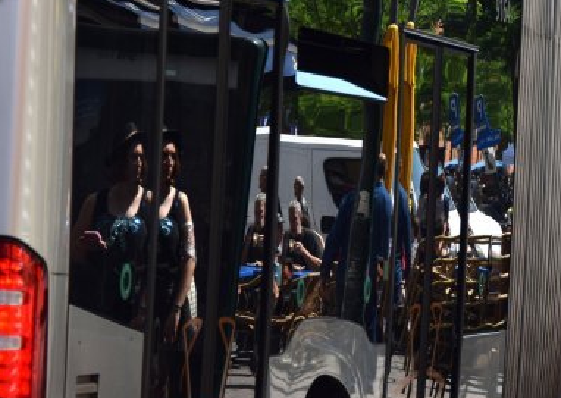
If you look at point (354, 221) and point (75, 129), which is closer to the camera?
point (75, 129)

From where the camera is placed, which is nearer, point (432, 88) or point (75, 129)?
point (75, 129)

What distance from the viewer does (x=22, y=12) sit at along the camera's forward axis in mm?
5059

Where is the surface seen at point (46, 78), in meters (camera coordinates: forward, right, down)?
(5.15, -0.56, -0.29)

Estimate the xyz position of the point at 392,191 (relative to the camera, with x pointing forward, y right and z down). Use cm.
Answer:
(783, 41, -3)

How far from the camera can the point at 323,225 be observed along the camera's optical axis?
7042 mm

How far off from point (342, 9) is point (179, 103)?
1500 millimetres

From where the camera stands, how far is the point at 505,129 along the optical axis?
9551mm

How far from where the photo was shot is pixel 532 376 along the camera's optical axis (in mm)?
10215

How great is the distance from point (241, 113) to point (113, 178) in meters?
0.82

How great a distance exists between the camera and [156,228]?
5741 mm

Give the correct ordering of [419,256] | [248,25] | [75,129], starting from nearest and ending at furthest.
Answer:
[75,129]
[248,25]
[419,256]

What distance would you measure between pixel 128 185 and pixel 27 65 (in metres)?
0.62

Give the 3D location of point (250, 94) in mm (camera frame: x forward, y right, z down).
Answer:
(6339, -88, -306)

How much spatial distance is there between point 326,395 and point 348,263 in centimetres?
46

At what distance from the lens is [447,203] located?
864 cm

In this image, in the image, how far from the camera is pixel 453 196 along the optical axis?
872 centimetres

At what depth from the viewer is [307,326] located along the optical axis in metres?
6.98

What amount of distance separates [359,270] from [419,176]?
843 mm

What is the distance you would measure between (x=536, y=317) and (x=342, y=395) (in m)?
2.93

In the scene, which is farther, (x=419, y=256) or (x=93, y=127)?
(x=419, y=256)

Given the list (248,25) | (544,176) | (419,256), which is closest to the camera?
(248,25)

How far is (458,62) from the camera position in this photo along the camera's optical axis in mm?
8716
